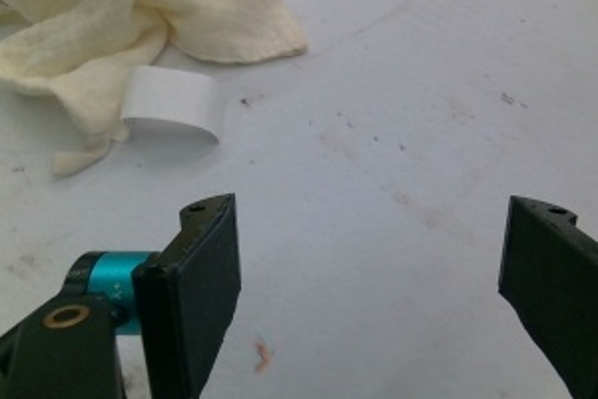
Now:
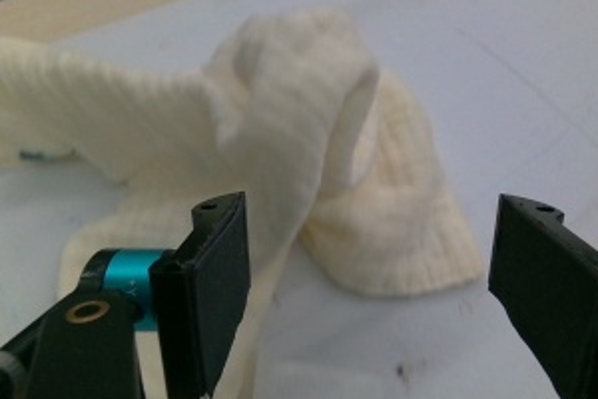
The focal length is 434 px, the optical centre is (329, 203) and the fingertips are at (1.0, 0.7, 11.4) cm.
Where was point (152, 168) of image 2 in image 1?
[58, 1]
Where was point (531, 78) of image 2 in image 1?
out of view
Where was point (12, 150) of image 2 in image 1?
out of view
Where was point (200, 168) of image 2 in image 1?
out of view
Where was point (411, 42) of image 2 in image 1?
out of view
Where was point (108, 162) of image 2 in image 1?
[24, 3]
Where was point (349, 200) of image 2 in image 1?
out of view
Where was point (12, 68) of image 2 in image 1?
out of view
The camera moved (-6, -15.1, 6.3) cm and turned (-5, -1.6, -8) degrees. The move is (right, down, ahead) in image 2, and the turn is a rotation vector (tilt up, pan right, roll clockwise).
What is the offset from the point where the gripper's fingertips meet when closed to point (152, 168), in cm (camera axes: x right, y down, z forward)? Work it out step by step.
Same point in image 1: (58, 1)
Lens distortion: small
Corrected for the turn = (58, 1) rotated by (5, 1.6, 8) degrees = (96, -80)
Parallax in y = -80 - 168 = -248 px
Pixels from centre = -80 - 203 = -283 px
Depth = (focal length * move down - pixels from centre * move ahead) / parallax = (434 * (-15.1) - (-283) * 6.3) / (-248) = (-6553.4 - (-1782.9)) / (-248) = -4770.5 / (-248) = 19.2 cm
Right of the camera = (x - centre x) * depth / focal length = (152 - 329) * 19.2 / 434 = -7.8 cm
Down from the camera = (y - centre y) * depth / focal length = (168 - 203) * 19.2 / 434 = -1.5 cm
Offset = (right, down, depth) - fingertips = (-7.8, -1.5, 19.2) - (1.0, 0.7, 11.4) = (-8.8, -2.2, 7.8) cm
Would closing now pinch that exact spot? no
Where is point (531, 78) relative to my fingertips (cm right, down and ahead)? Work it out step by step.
Same point in image 1: out of view, so can't triangulate
Estimated depth ≈ 26.0 cm
Right of the camera = (x - centre x) * depth / focal length = (531 - 329) * 26.0 / 434 = 12.1 cm
Down from the camera = (y - centre y) * depth / focal length = (78 - 203) * 26.0 / 434 = -7.5 cm
Offset = (right, down, depth) - fingertips = (12.1, -7.5, 26.0) - (1.0, 0.7, 11.4) = (11.1, -8.2, 14.6) cm
Would closing now pinch that exact spot? no
